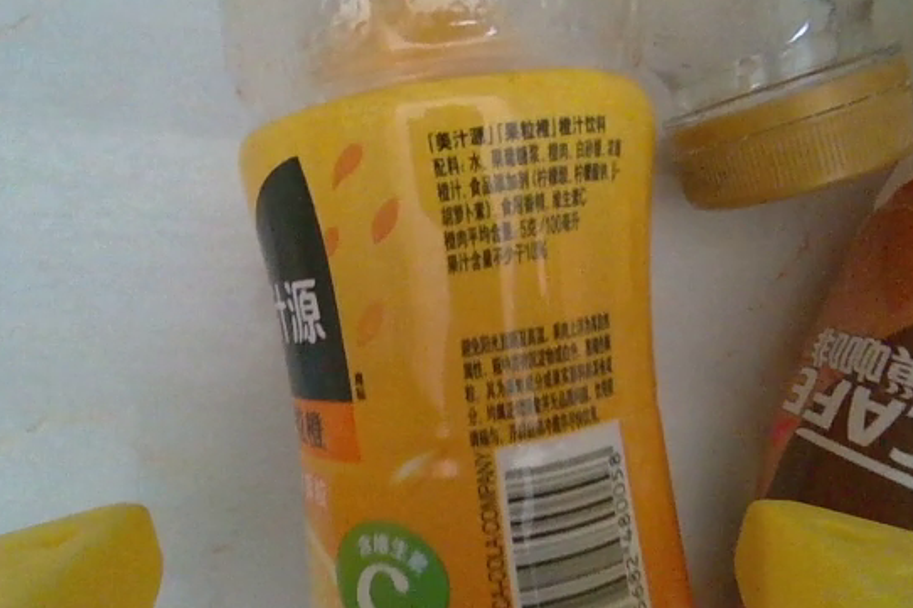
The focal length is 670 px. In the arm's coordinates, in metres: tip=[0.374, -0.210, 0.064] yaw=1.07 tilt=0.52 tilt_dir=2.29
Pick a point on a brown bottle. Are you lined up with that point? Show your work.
Brown bottle: pixel (893, 374)
Spot straight below the gripper: (448, 536)
Gap right in the image ≈ 0.076 m
Gap up in the image ≈ 0.020 m
Image right, in the arm's axes = (cos(yaw), sin(yaw)) = (cos(1.07), sin(1.07)) = (0.480, 0.877)
Image up, in the arm's axes = (-sin(yaw), cos(yaw)) = (-0.877, 0.480)
Move = gap right × image right + gap up × image up = 0.076 × (0.480, 0.877) + 0.020 × (-0.877, 0.480) = (0.019, 0.076) m
New position = tip + move = (0.374, -0.210) + (0.019, 0.076) = (0.393, -0.134) m
Distance to move = √(0.019² + 0.076²) = 0.078 m
Lined up (within 0.02 m)? 0.078 ≥ 0.02, so no
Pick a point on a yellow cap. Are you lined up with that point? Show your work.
Yellow cap: pixel (790, 140)
Spot straight below the gripper: (448, 536)
Gap right in the image ≈ 0.061 m
Gap up in the image ≈ 0.060 m
Image right, in the arm's axes = (cos(yaw), sin(yaw)) = (cos(1.07), sin(1.07)) = (0.480, 0.877)
Image up, in the arm's axes = (-sin(yaw), cos(yaw)) = (-0.877, 0.480)
Move = gap right × image right + gap up × image up = 0.061 × (0.480, 0.877) + 0.060 × (-0.877, 0.480) = (-0.023, 0.082) m
New position = tip + move = (0.374, -0.210) + (-0.023, 0.082) = (0.351, -0.128) m
Distance to move = √((-0.023)² + 0.082²) = 0.085 m
Lined up (within 0.02 m)? 0.085 ≥ 0.02, so no
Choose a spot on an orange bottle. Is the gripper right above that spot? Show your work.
Orange bottle: pixel (470, 394)
Spot straight below the gripper: (448, 536)
Gap right in the image ≈ 0.000 m
Gap up in the image ≈ 0.021 m
Image right, in the arm's axes = (cos(yaw), sin(yaw)) = (cos(1.07), sin(1.07)) = (0.480, 0.877)
Image up, in the arm's axes = (-sin(yaw), cos(yaw)) = (-0.877, 0.480)
Move = gap right × image right + gap up × image up = 0.000 × (0.480, 0.877) + 0.021 × (-0.877, 0.480) = (-0.018, 0.010) m
New position = tip + move = (0.374, -0.210) + (-0.018, 0.010) = (0.356, -0.200) m
Distance to move = √((-0.018)² + 0.010²) = 0.021 m
Lined up (within 0.02 m)? 0.021 ≥ 0.02, so no
